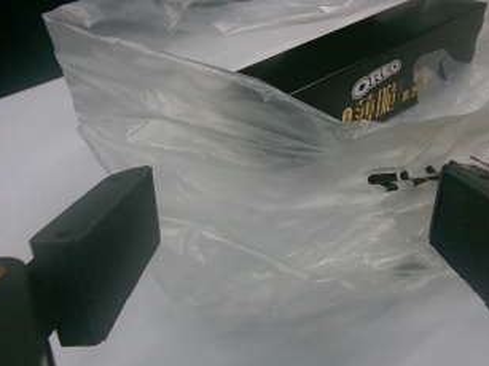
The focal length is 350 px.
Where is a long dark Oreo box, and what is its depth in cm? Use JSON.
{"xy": [346, 72], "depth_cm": 19.4}
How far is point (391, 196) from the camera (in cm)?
15.3
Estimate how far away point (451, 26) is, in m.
0.225
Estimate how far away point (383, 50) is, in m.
0.204
